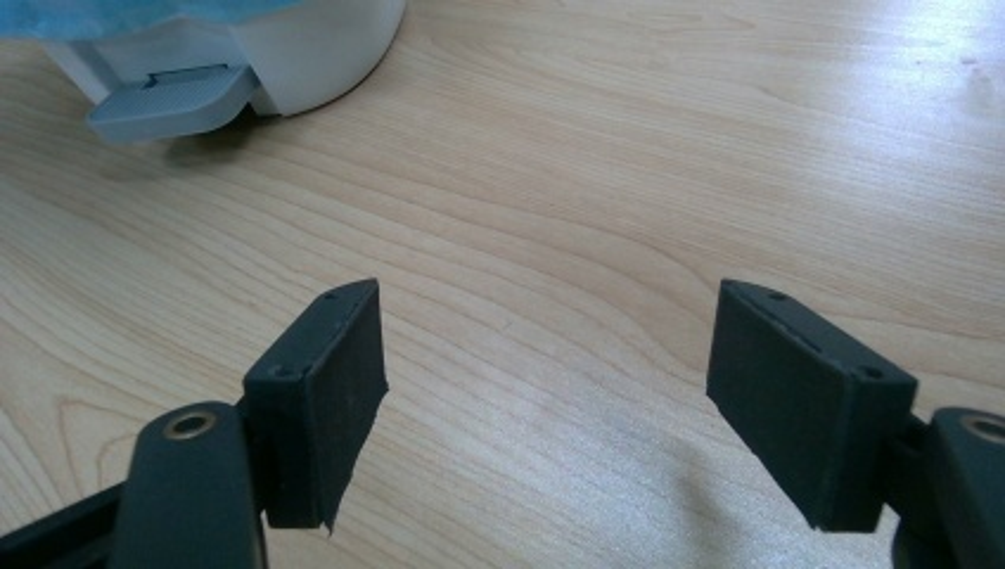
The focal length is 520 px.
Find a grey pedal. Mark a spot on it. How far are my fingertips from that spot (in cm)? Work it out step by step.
Where the fingertips would meet: pixel (542, 314), depth ≈ 11.2 cm
Grey pedal: pixel (186, 100), depth ≈ 21.7 cm
Forward = object depth - fingertip depth = 21.7 - 11.2 = 10.5 cm
Right of the fingertips ≈ -14.3 cm
Down from the fingertips ≈ -8.4 cm
Total distance = sqrt(forward^2 + right^2 + down^2) = sqrt(10.5^2 + (-14.3)^2 + (-8.4)^2) = 19.6 cm
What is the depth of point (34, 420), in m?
0.163
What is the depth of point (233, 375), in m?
0.162
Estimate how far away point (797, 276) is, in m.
0.153
